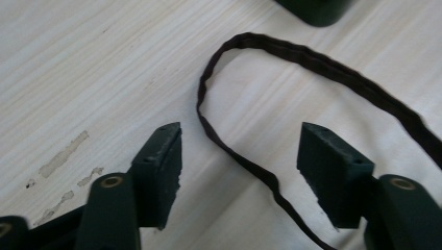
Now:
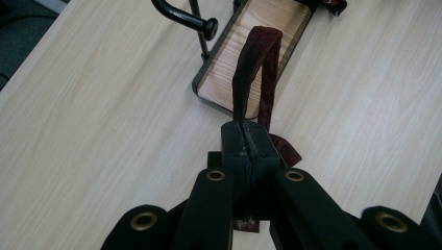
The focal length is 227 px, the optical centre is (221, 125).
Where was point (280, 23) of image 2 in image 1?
out of view
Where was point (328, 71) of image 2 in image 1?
out of view
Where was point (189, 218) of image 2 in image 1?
on the gripper
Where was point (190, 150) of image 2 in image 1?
[196, 45]
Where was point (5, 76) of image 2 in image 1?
out of view
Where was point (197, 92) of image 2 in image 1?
out of view
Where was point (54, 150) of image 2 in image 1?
out of view
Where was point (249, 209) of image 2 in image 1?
on the gripper
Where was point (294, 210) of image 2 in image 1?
on the gripper
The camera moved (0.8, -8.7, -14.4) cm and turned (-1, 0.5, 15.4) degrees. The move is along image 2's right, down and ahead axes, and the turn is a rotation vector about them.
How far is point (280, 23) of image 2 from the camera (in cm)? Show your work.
Same point in image 1: out of view, so can't triangulate
Depth by eye ≈ 32.5 cm
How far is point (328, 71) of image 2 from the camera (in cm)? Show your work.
Same point in image 1: out of view, so can't triangulate
Depth by eye ≈ 31.2 cm
